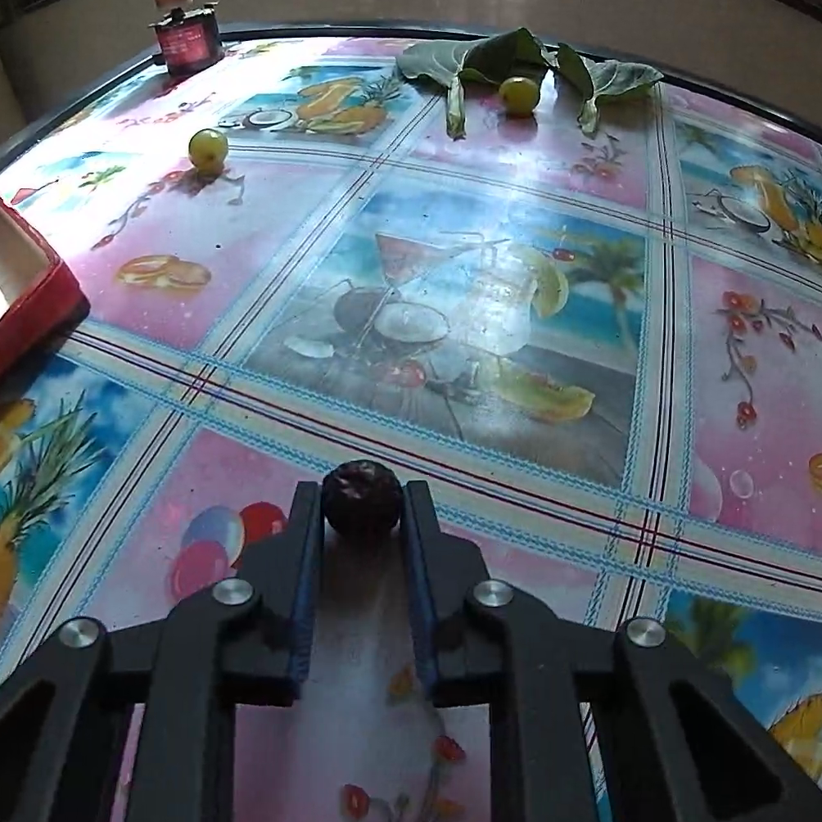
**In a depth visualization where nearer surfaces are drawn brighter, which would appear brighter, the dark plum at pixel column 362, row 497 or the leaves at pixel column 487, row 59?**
The dark plum.

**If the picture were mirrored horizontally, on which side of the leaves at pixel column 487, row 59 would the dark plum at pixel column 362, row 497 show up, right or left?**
Right.

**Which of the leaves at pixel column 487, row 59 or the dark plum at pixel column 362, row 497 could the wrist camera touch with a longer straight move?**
The leaves.

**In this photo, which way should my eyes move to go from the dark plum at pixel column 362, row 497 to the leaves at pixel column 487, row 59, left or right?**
Right.

